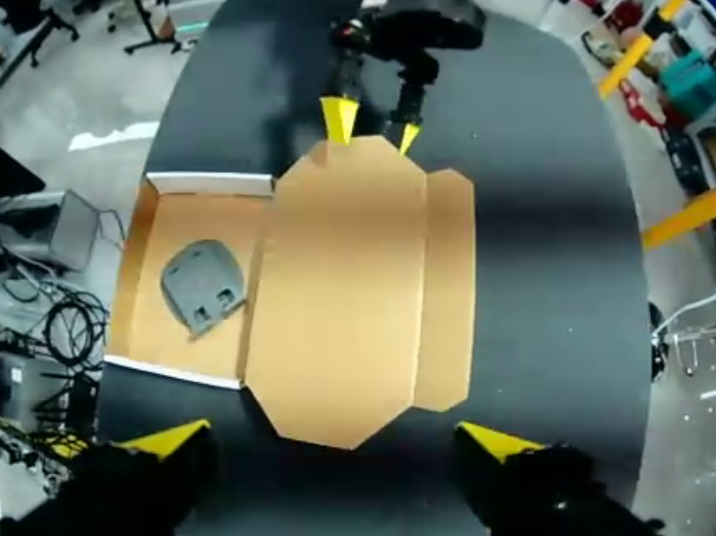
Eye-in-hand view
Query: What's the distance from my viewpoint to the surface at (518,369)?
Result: approximately 34.2 centimeters
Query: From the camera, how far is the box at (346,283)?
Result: approximately 28.2 centimeters
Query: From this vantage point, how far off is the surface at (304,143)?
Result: approximately 38.9 centimeters
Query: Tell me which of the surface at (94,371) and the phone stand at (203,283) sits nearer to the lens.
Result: the phone stand at (203,283)
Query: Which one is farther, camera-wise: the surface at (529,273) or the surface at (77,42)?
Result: the surface at (77,42)
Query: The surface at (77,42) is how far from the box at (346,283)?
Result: approximately 268.7 centimeters
